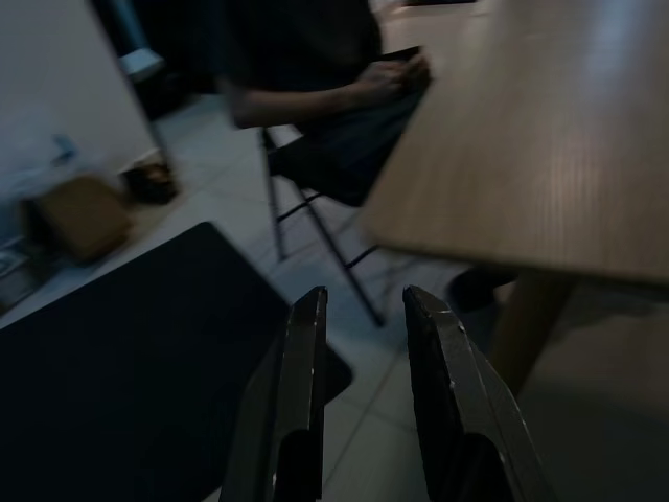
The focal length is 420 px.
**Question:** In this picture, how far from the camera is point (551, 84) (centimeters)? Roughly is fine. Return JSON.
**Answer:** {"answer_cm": 35}

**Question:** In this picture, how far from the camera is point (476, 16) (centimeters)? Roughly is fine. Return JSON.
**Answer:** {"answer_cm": 57}

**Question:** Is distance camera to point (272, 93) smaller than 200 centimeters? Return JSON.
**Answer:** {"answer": true}

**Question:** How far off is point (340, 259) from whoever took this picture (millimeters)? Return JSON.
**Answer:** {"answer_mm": 1008}

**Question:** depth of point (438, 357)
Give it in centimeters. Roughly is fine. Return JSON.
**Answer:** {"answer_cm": 8}

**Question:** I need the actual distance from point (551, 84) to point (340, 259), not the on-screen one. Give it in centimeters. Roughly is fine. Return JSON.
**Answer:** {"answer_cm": 70}

